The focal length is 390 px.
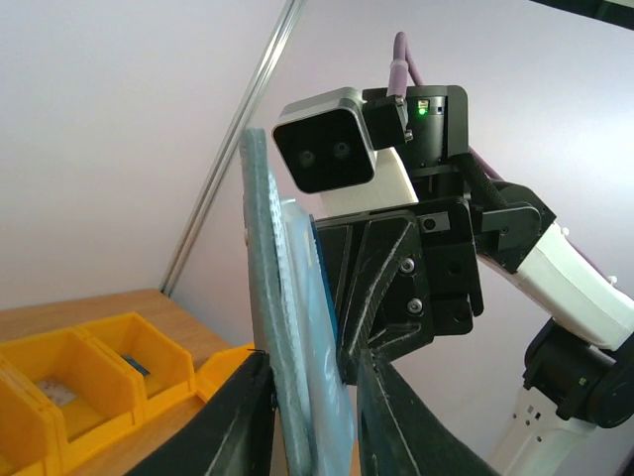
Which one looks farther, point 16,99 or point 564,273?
point 16,99

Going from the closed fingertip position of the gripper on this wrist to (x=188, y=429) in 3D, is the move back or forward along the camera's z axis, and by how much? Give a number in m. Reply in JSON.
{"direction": "back", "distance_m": 0.038}

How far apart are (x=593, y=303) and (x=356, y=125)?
31.7cm

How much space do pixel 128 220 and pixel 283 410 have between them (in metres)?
0.814

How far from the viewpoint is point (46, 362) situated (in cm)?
54.6

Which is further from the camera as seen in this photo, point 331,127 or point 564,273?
point 564,273

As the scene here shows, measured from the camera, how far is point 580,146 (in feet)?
2.250

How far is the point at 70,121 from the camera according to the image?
603 millimetres

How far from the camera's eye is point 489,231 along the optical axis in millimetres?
275

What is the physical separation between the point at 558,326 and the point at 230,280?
711 mm

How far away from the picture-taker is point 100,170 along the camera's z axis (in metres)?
0.689

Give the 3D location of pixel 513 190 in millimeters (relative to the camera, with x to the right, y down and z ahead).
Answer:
(148, -33, 285)

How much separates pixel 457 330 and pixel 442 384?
650mm

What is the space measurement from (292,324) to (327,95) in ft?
0.434

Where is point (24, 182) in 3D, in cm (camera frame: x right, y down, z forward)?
(-44.4, -8.0, 58.9)

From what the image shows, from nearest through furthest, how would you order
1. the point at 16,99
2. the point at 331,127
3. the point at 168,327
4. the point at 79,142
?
the point at 331,127
the point at 16,99
the point at 79,142
the point at 168,327

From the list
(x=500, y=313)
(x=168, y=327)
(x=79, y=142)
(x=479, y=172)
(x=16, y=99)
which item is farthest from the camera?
(x=168, y=327)

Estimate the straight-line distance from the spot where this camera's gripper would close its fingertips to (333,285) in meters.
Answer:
0.069

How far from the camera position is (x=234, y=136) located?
927mm

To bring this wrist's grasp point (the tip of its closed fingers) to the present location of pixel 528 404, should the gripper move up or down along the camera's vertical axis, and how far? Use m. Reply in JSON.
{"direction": "down", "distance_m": 0.155}

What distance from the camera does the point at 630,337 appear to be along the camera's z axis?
1.204 ft

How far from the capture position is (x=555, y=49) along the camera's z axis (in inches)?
27.52

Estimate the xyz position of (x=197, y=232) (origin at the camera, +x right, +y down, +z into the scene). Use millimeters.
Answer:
(-293, -7, 979)

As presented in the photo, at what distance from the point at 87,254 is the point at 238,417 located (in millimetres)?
815

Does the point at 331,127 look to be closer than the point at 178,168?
Yes

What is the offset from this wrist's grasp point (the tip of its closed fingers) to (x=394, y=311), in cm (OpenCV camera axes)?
(3.8, 0.3, 9.0)

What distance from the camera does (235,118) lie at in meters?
0.923
